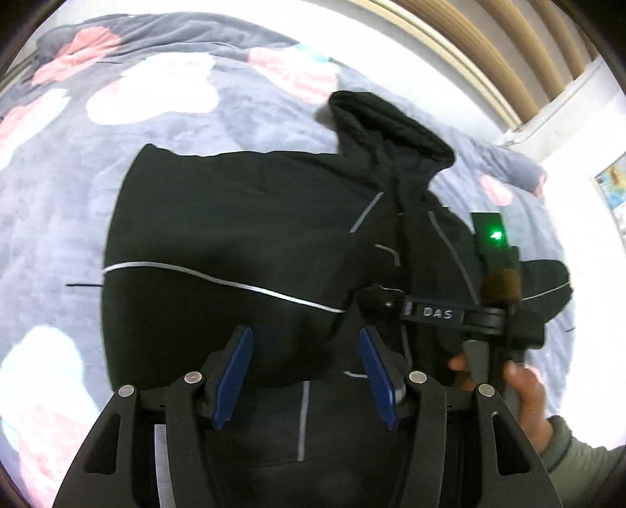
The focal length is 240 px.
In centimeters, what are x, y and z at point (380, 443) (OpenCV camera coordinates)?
(7.7, 19.3, 20.4)

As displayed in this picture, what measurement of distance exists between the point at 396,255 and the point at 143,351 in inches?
12.31

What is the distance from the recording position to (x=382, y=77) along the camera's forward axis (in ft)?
1.789

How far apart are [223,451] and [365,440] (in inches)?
5.62

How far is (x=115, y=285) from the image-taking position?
154 millimetres

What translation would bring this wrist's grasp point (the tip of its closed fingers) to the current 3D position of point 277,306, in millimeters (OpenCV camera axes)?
(-28, 1, 86)

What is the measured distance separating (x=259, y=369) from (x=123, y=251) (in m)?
0.158

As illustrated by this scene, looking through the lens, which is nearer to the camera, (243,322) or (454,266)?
(243,322)

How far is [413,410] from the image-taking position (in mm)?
65

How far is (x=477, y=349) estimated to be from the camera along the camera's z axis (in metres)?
0.155

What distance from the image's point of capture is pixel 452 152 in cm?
41.3

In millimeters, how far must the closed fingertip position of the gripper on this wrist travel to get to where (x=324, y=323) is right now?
106

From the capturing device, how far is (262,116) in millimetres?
328

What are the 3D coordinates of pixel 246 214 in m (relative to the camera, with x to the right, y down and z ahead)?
(-0.063, -0.053, 0.236)

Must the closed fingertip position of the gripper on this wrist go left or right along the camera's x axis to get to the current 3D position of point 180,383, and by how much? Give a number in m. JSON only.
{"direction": "left", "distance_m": 0.045}

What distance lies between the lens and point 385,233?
323 mm

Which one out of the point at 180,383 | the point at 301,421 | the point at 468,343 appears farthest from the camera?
the point at 301,421

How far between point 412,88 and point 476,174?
341 mm

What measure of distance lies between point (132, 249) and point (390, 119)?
1.519ft

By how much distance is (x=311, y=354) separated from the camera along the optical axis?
215 millimetres

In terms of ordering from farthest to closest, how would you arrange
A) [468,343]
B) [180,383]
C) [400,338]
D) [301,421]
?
[400,338] > [301,421] > [468,343] > [180,383]

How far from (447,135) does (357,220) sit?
1.905ft

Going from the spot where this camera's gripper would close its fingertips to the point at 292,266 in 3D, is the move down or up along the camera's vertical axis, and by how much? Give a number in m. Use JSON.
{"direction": "up", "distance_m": 0.035}

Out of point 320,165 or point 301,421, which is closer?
point 301,421

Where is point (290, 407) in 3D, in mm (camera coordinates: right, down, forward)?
(-17, 124, 188)

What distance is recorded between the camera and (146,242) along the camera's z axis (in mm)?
180

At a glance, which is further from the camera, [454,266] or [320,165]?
[454,266]
